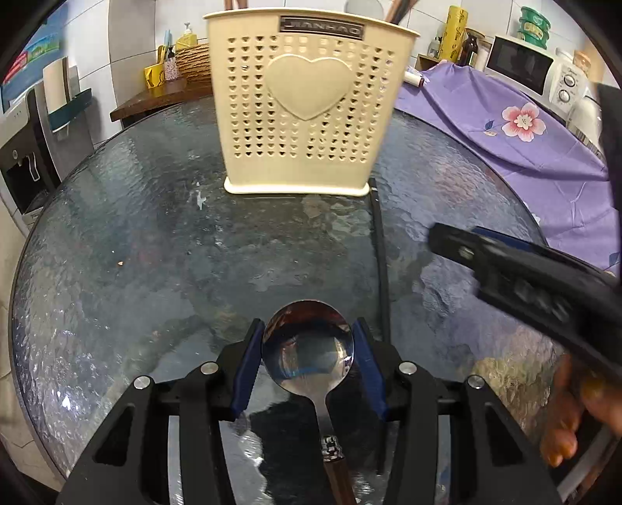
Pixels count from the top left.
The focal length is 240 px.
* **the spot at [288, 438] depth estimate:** 10cm
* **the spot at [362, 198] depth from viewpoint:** 21cm
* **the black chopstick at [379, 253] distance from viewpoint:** 18cm
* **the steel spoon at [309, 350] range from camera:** 10cm
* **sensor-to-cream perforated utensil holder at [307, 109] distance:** 14cm
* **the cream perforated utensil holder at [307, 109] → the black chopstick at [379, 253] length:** 12cm
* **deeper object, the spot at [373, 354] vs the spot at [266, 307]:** The spot at [266, 307]
